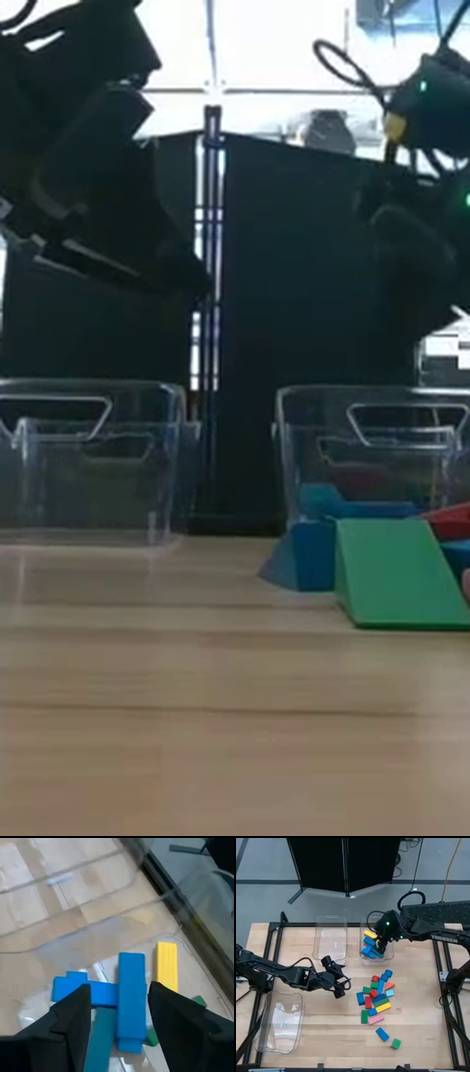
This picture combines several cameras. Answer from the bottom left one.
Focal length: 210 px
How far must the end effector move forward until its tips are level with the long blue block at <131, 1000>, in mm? about 99mm
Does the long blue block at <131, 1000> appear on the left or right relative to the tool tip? right
